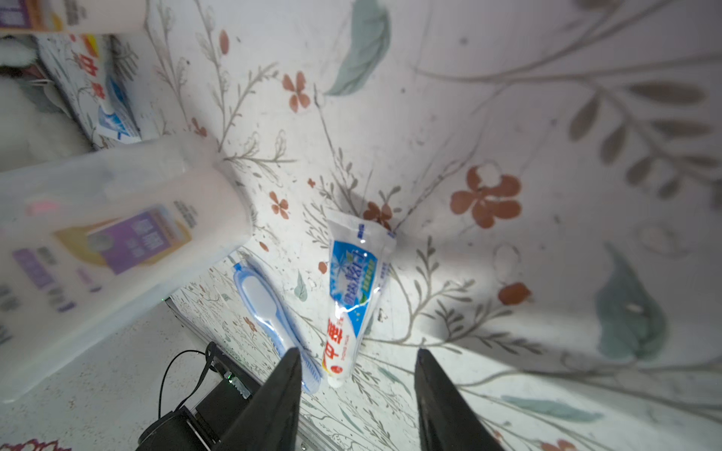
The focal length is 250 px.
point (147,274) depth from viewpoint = 10.8 centimeters
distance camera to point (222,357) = 42.6 centimeters
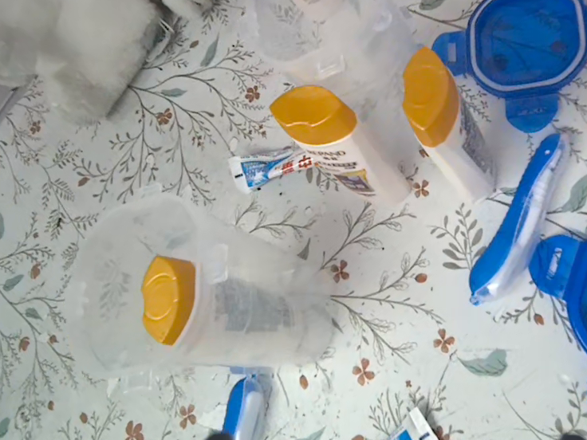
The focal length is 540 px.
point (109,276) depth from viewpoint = 27.9 centimeters
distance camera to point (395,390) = 33.1 centimeters
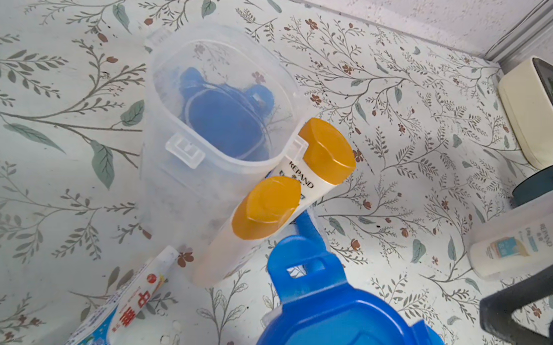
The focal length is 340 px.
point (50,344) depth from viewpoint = 20.3 centimeters
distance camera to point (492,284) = 38.7 centimeters
